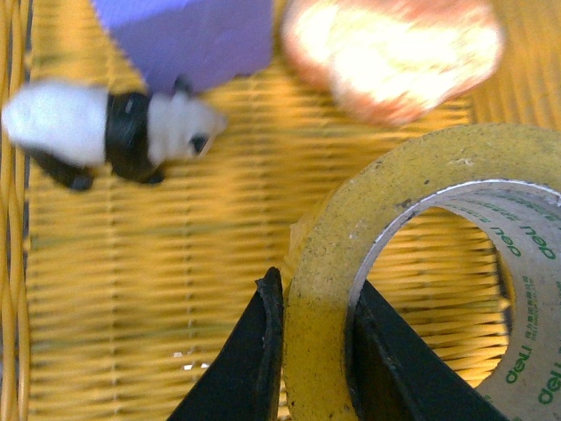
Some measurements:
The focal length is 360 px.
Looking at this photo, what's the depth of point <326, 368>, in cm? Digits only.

7.9

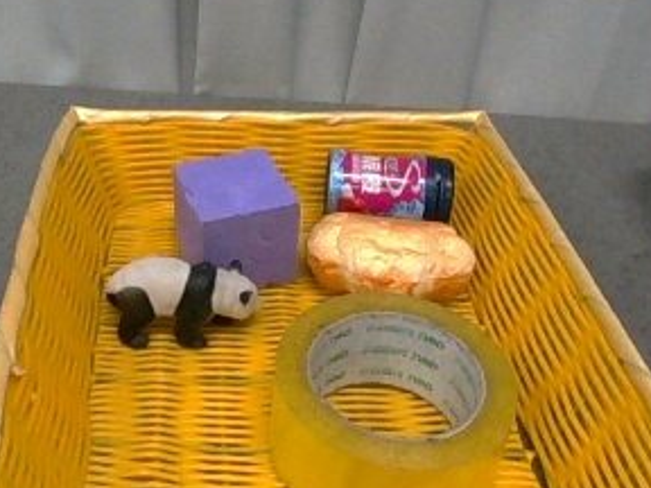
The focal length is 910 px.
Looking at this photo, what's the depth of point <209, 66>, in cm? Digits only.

71.6

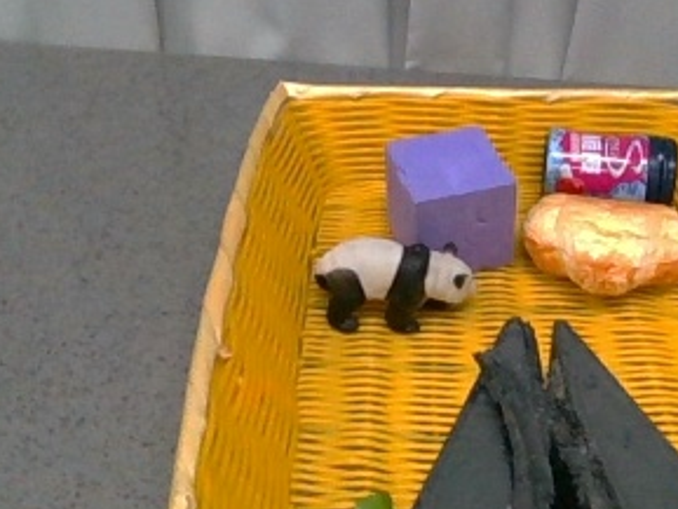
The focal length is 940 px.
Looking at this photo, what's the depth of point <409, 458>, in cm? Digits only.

42.5

